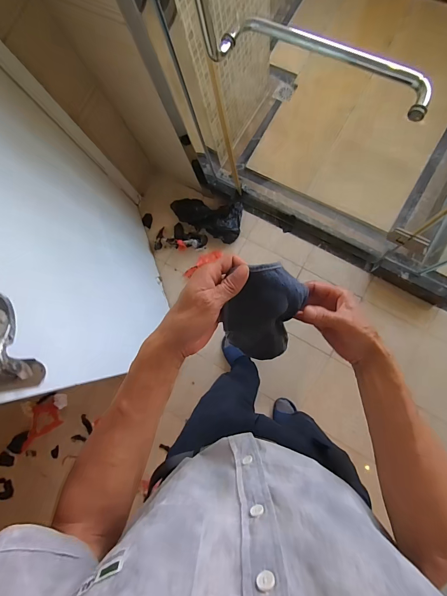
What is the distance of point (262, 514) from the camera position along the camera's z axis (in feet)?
0.913

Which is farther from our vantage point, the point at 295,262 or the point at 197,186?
the point at 197,186

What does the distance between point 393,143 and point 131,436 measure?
1.665 m

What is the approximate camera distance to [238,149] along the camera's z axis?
5.056 feet

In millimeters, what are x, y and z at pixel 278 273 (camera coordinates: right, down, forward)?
(66, -29, 374)

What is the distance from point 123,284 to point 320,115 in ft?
4.423

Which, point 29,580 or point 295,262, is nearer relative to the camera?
point 29,580

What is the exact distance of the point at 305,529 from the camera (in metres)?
0.255

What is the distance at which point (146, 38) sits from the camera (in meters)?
0.738

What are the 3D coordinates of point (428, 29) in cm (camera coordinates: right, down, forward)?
(91.7, -120.2, 139.6)

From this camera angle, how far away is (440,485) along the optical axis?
13.87 inches

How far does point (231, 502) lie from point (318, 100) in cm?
183.1

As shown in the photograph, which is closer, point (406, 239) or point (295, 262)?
point (406, 239)

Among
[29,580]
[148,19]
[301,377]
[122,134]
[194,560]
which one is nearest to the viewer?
[194,560]

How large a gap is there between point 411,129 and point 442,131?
0.135m

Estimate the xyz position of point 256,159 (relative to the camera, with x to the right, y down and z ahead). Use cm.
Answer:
(16.7, -69.9, 157.1)

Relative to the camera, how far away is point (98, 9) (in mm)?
990

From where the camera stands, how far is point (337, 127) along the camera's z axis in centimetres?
159.6

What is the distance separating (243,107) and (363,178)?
0.666m

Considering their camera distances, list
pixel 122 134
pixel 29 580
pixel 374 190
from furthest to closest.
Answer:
1. pixel 374 190
2. pixel 122 134
3. pixel 29 580

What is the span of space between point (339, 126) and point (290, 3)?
68.8cm

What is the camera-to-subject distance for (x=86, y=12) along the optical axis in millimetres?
962

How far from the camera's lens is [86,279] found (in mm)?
862
